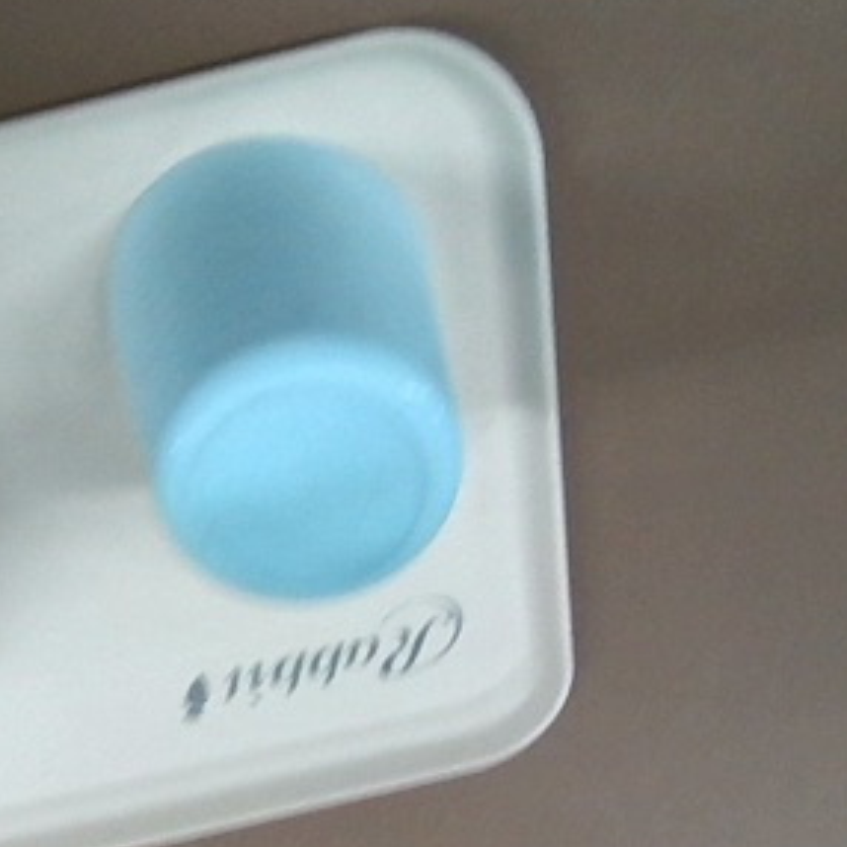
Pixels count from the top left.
Width of the light blue cup please.
a. 3 cm
b. 11 cm
c. 6 cm

c

